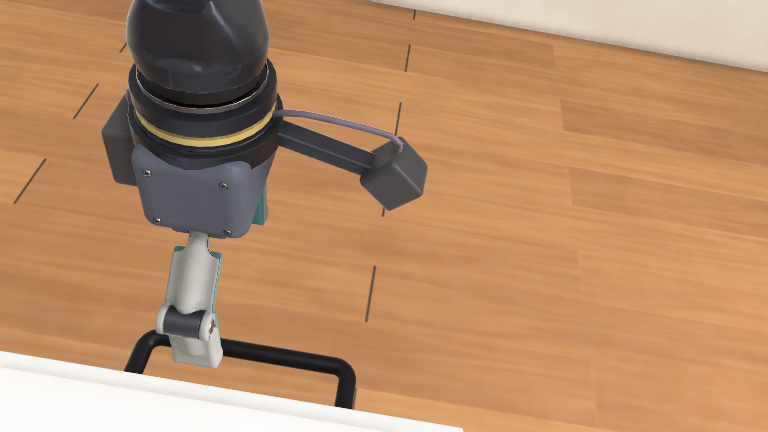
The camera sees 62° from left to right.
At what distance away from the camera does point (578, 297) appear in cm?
135.0

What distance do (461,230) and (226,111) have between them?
119.1cm

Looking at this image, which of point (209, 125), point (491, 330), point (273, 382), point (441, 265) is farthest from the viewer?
point (441, 265)

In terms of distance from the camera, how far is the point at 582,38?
6.708 ft

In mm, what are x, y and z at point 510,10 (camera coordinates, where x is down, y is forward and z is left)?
(-642, 2003, -395)

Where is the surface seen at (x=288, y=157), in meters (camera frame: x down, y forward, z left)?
(-0.139, 1.518, 0.226)

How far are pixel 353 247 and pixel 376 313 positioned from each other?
0.169 meters

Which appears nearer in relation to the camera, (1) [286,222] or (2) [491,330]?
(2) [491,330]

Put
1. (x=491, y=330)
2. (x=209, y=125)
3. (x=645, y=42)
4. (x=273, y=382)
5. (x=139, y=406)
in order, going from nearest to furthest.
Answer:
1. (x=209, y=125)
2. (x=139, y=406)
3. (x=273, y=382)
4. (x=491, y=330)
5. (x=645, y=42)

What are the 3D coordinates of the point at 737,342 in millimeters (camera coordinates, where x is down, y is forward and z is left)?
(261, 1325, -731)

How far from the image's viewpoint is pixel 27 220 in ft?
4.263

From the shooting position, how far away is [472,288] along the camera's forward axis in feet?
4.362

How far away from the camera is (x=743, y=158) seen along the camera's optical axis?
1.742 metres

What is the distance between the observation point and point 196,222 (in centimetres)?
30.2

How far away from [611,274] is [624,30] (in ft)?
3.170

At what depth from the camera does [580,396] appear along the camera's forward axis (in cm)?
119.4

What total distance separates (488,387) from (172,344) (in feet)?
3.048

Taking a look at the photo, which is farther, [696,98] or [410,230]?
[696,98]

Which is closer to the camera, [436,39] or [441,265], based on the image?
[441,265]

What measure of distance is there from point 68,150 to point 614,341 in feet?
4.096

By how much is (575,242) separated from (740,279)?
1.240 ft

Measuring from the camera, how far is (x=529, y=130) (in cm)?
170.3

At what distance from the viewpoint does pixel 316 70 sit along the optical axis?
175.9 centimetres
